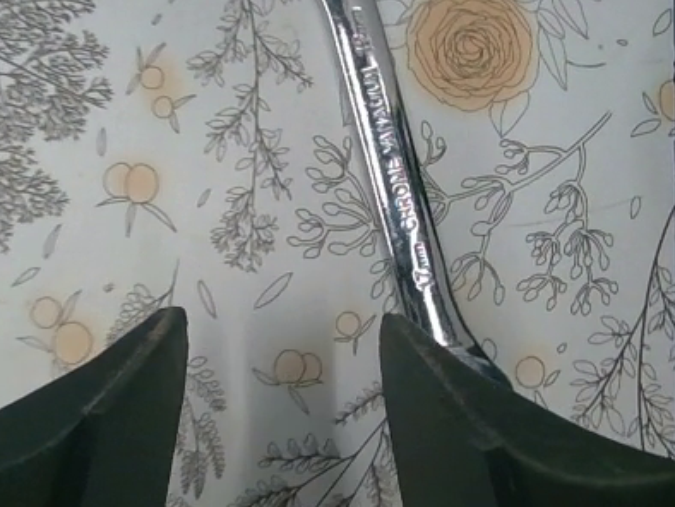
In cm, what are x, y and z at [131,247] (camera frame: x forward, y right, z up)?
(18.2, -5.7, 0.2)

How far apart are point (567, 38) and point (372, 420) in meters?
0.127

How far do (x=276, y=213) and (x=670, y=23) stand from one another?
0.440 ft

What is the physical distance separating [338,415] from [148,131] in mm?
96

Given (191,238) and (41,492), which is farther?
(191,238)

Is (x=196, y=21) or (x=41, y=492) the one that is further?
(x=196, y=21)

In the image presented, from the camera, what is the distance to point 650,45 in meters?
0.209

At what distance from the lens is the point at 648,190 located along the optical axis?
20.6cm

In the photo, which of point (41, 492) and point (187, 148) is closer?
point (41, 492)

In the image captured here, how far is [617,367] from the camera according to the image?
0.663 ft

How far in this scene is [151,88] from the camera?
18.5 cm

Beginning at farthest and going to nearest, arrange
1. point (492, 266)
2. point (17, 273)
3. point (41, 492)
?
point (492, 266) → point (17, 273) → point (41, 492)

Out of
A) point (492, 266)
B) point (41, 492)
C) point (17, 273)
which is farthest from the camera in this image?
point (492, 266)

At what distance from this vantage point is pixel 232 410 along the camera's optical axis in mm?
185

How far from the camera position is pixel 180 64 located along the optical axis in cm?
18.7

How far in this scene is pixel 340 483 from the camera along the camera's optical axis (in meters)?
0.188

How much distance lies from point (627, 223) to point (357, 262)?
0.270 ft

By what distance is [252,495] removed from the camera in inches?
7.26

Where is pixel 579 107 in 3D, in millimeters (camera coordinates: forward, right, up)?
(204, 72, 44)

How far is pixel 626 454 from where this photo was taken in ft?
0.259

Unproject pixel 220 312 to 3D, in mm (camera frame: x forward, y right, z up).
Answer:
(185, -33, -16)

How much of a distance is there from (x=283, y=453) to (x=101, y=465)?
0.109 metres
